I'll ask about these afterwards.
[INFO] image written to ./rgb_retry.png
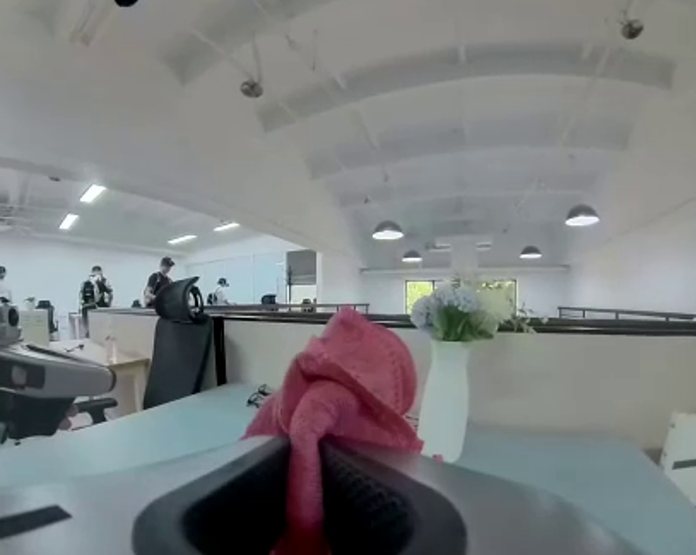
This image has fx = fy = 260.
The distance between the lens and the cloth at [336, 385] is 0.1 metres.
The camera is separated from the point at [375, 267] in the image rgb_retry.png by 6.7 metres.
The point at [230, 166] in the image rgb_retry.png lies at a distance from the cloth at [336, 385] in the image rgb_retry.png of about 3.7 metres.
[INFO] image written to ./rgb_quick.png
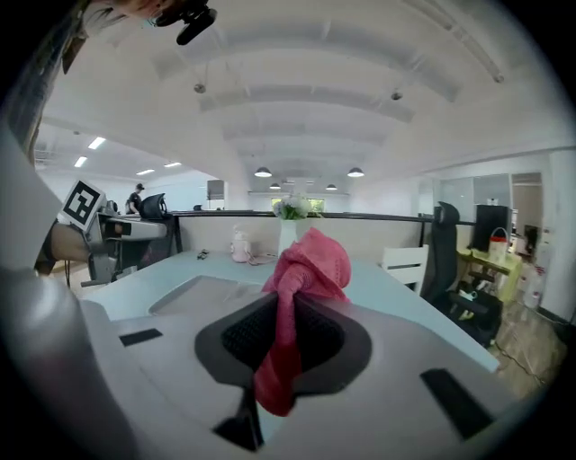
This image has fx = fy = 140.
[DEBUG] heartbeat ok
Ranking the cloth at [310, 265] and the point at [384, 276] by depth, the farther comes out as the point at [384, 276].
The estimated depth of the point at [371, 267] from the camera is 0.6 metres.
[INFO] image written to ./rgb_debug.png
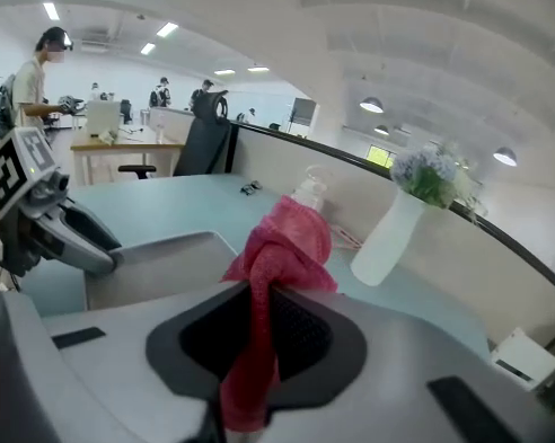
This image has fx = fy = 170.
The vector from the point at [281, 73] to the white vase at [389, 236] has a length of 4.0 metres.
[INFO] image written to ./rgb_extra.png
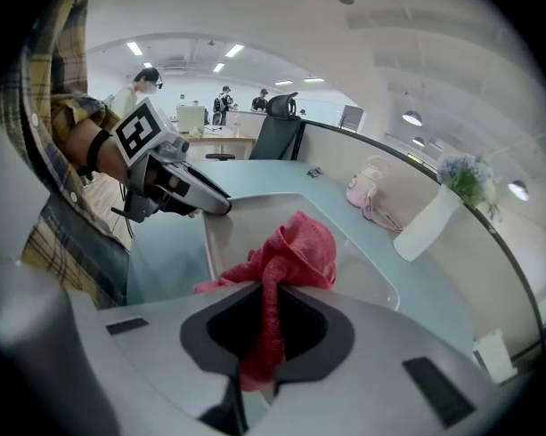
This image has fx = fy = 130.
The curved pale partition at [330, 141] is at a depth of 0.6 metres.
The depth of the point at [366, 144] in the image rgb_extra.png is 0.5 metres.
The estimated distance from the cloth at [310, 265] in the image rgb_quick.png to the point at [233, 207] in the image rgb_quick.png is 5.8 metres.
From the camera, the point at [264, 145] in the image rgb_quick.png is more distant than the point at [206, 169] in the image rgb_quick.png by 0.6 metres.
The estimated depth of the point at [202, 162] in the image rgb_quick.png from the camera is 3.4 metres.
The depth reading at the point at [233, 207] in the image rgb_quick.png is 5.4 metres.
